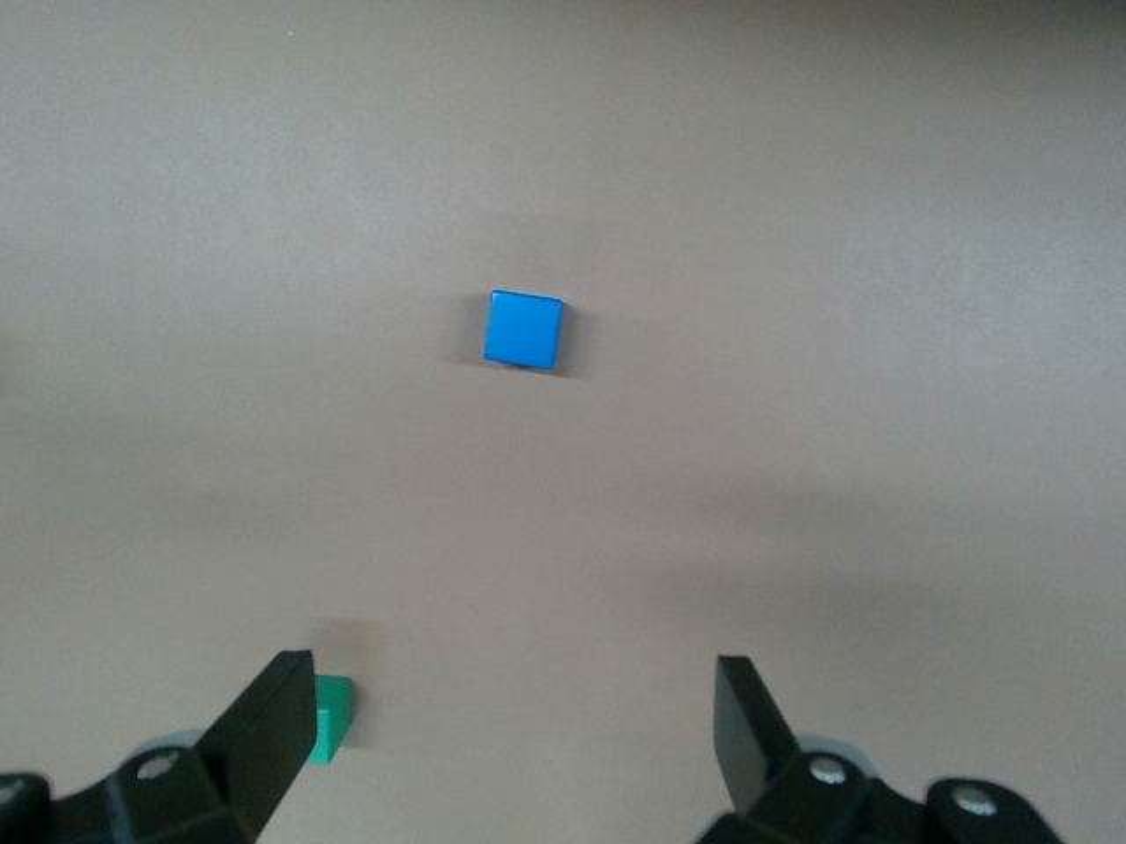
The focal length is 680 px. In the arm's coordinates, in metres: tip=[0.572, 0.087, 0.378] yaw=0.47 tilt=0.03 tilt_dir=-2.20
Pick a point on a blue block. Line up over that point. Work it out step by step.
Blue block: pixel (521, 338)
Where the gripper would land: (560, 438)
Offset right in the image ≈ -0.025 m
Offset up in the image ≈ 0.080 m
Image right, in the arm's axes = (cos(yaw), sin(yaw)) = (cos(0.47), sin(0.47)) = (0.892, 0.453)
Image up, in the arm's axes = (-sin(yaw), cos(yaw)) = (-0.453, 0.892)
Move = offset right × image right + offset up × image up = -0.025 × (0.892, 0.453) + 0.080 × (-0.453, 0.892) = (-0.059, 0.060) m
Goal = tip + move = (0.572, 0.087) + (-0.059, 0.060) = (0.513, 0.147) m
Distance to move = √((-0.059)² + 0.060²) = 0.084 m
Lined up to begin with (within 0.02 m)? 0.084 ≥ 0.02, so no
